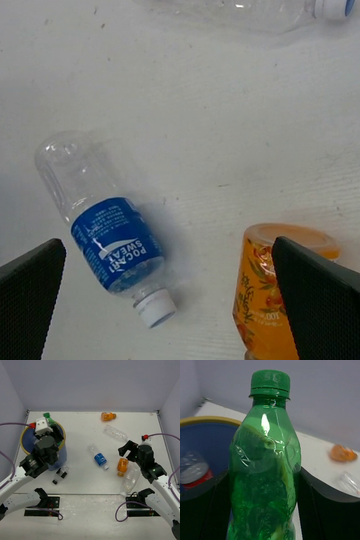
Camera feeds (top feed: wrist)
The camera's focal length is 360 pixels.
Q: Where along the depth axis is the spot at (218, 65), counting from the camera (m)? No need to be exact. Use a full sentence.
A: Looking through the camera, the spot at (218, 65) is about 0.34 m away.
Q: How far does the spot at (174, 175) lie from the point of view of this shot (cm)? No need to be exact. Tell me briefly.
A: The spot at (174, 175) is at a depth of 35 cm.
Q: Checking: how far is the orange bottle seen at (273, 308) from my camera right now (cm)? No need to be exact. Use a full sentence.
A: The distance between the lens and the orange bottle seen at (273, 308) is 22 cm.
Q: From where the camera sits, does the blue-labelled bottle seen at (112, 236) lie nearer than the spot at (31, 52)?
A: Yes.
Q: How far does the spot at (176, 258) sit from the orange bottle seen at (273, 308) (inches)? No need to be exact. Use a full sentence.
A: Taking depth into account, the orange bottle seen at (273, 308) and the spot at (176, 258) are 5 in apart.
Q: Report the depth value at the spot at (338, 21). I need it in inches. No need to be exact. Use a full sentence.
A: Relative to the camera, the spot at (338, 21) sits at a depth of 12 in.
